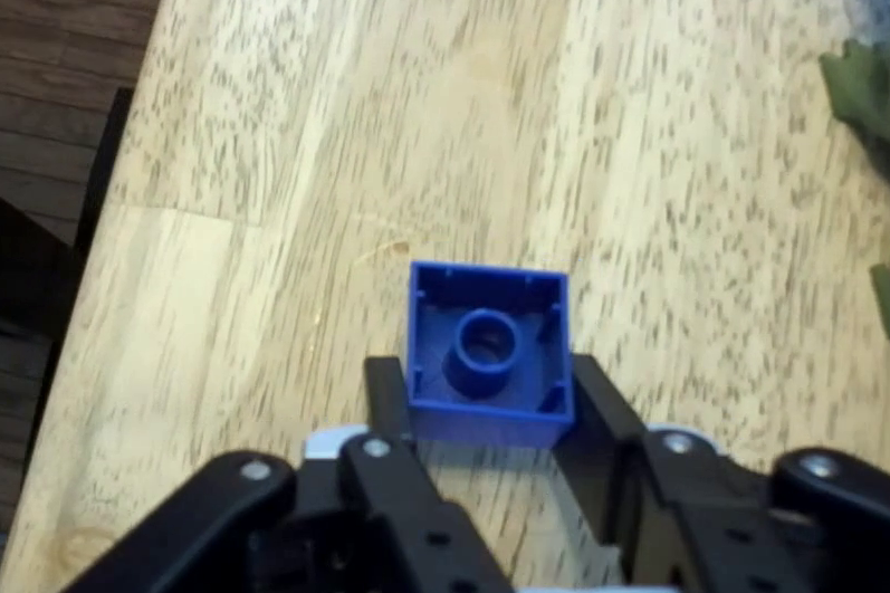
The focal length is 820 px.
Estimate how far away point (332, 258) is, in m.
0.201
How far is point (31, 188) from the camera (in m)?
1.204
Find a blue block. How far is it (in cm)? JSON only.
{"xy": [489, 348], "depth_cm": 16.3}
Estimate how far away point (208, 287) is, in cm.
20.2
